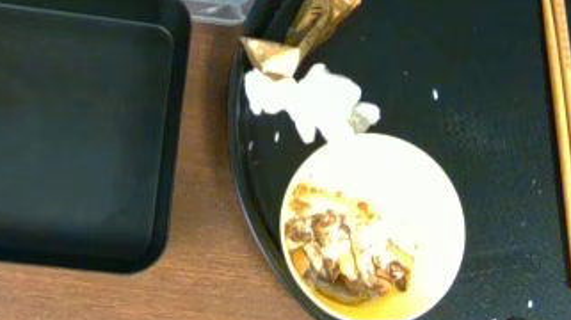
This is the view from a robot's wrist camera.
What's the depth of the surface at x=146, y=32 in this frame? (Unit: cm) 40.9 centimetres.
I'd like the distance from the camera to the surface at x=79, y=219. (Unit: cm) 37.9 centimetres.
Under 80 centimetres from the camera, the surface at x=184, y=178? Yes.
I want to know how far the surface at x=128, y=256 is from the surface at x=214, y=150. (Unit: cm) 9.5 centimetres.
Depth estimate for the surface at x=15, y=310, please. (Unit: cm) 36.2 centimetres.
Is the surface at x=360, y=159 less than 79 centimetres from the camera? Yes.
